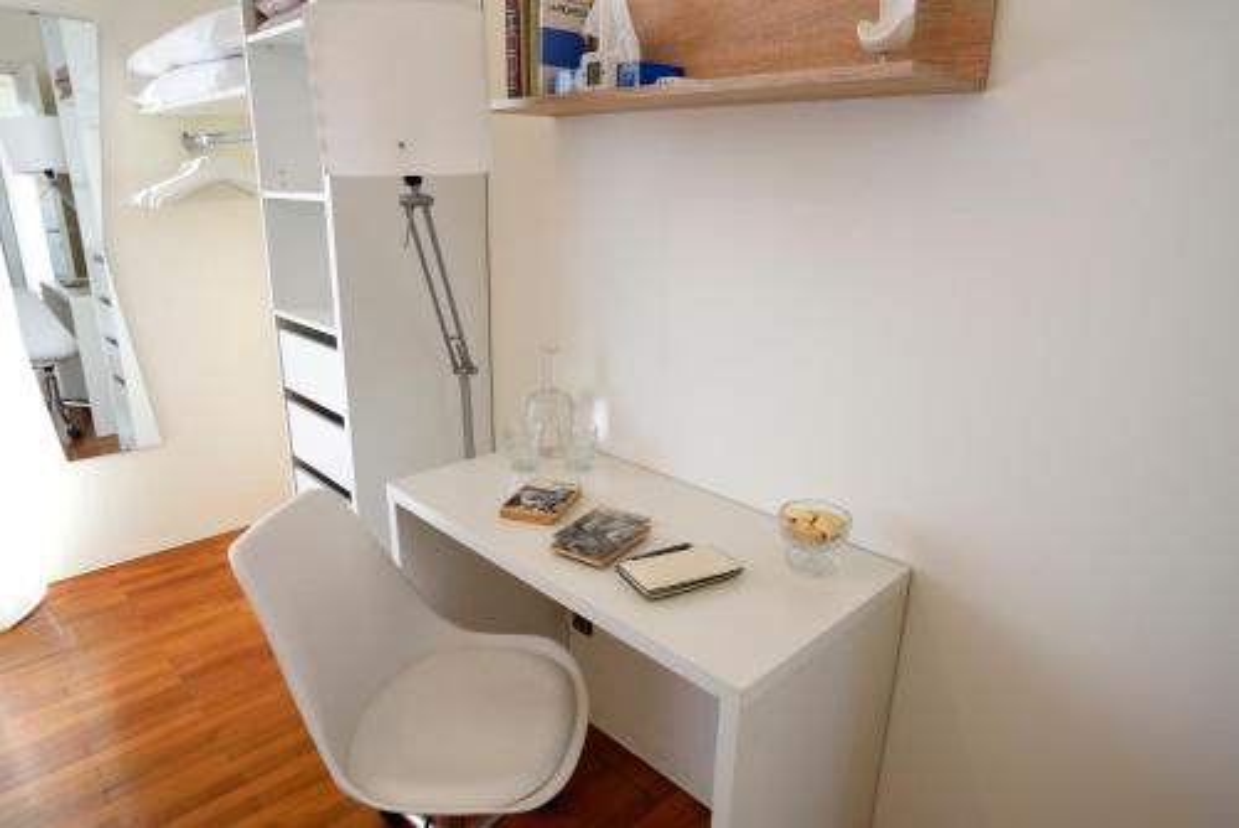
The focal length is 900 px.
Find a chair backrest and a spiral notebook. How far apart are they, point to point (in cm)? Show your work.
Chair backrest: at (333, 613), depth ≈ 137.9 cm
Spiral notebook: at (677, 571), depth ≈ 128.8 cm
Difference in the image plane ≈ 52.7 cm
Depth difference = 137.9 - 128.8 = 9.1 cm
Distance = √(difference in the image plane² + depth difference²) = √(52.7² + 9.1²) = 53.5 cm
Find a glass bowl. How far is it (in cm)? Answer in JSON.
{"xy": [814, 534], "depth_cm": 128.2}
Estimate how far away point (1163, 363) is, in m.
1.055
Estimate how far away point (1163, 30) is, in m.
1.001
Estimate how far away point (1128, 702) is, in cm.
115.0
